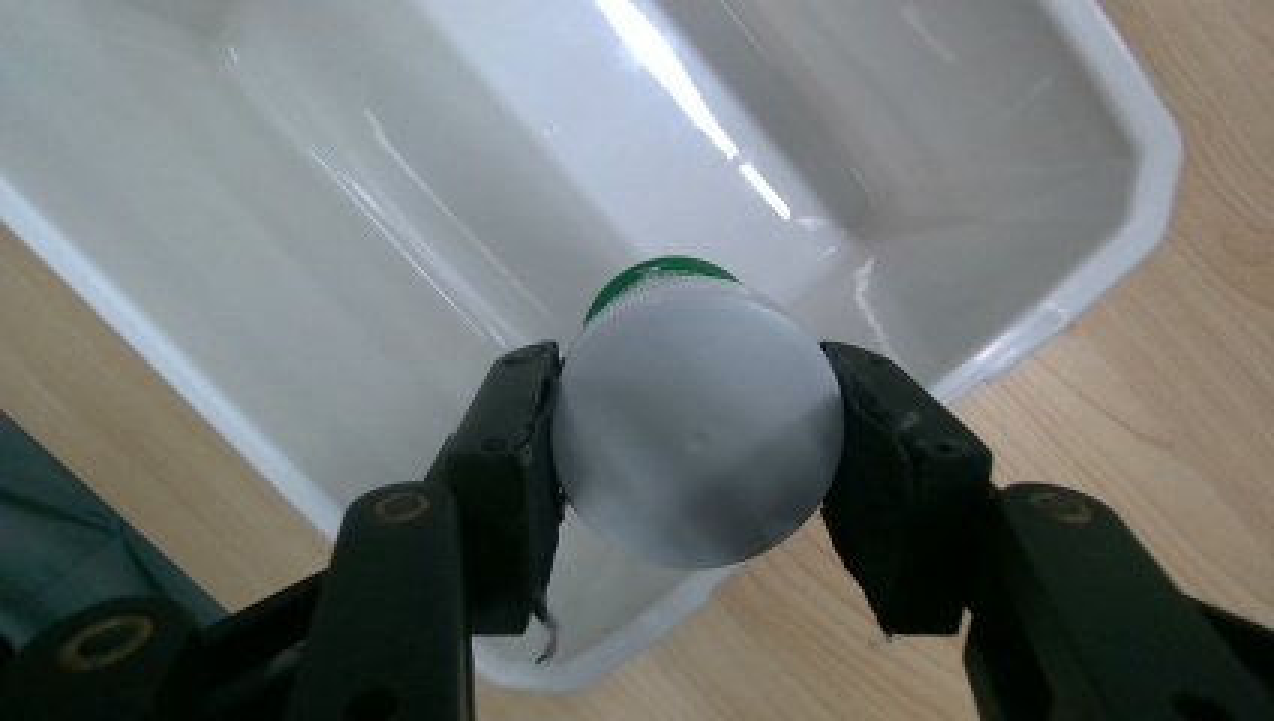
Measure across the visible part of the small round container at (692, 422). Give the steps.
Physical span ≈ 3.6 cm
Opposite edges: (633, 544), (763, 297)
Apparent span = √((763 − 633)² + (544 − 297)²) = 279 px
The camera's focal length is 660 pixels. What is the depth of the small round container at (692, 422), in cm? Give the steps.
Depth = focal length × physical span ÷ apparent span = 660 × 3.6 ÷ 279 = 8.5 cm
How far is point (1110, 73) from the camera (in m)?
0.12
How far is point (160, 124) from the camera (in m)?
0.20
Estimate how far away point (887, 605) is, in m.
0.08
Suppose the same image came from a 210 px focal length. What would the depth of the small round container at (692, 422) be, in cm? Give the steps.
Depth = focal length × physical span ÷ apparent span = 210 × 3.6 ÷ 279 = 2.7 cm
